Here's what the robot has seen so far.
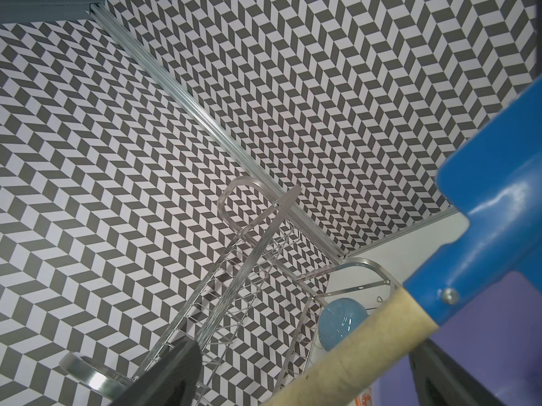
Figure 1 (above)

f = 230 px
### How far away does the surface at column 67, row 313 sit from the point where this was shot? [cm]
37.7 centimeters.

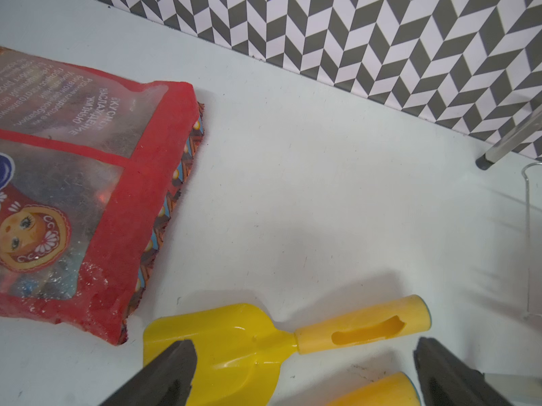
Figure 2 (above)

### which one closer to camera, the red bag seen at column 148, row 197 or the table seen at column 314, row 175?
The red bag.

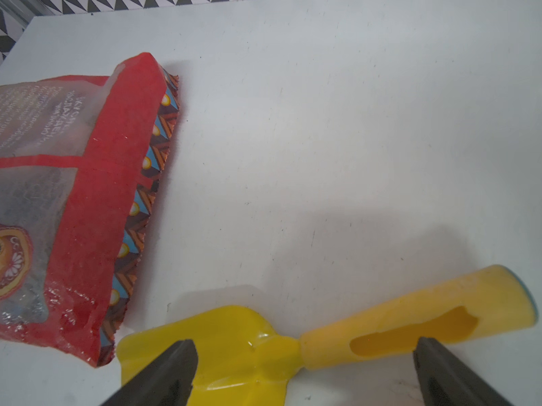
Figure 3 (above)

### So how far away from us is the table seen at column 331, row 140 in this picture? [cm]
17.4 centimeters.

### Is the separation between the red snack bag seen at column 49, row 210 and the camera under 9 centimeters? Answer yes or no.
No.

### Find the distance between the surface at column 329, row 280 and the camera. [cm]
13.8 centimeters.

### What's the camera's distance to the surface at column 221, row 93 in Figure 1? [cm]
66.6 centimeters.

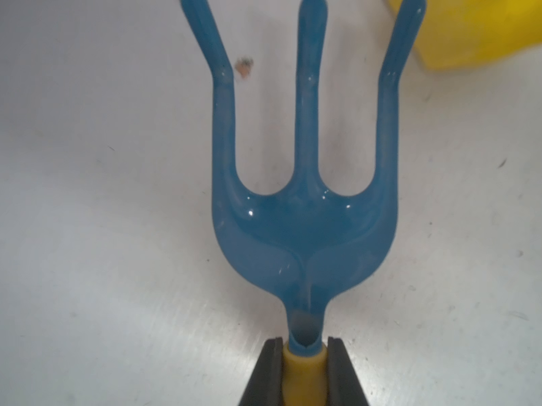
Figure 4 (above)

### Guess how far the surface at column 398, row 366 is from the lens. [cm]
11.6 centimeters.

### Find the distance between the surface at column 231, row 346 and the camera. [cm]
12.0 centimeters.

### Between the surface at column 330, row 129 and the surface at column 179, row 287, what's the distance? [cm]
11.2 centimeters.

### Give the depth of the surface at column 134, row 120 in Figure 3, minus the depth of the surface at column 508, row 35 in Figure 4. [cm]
7.3 centimeters.

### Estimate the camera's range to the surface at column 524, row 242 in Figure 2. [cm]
23.7 centimeters.

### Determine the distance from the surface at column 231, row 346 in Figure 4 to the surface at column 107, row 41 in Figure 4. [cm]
16.7 centimeters.

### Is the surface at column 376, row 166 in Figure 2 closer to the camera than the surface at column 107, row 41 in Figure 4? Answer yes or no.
No.

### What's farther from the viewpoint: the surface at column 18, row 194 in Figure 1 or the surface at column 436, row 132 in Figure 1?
The surface at column 436, row 132 in Figure 1.

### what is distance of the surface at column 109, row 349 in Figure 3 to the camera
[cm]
13.9 centimeters.

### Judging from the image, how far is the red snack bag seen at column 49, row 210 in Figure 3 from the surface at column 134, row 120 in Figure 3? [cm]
7.7 centimeters.

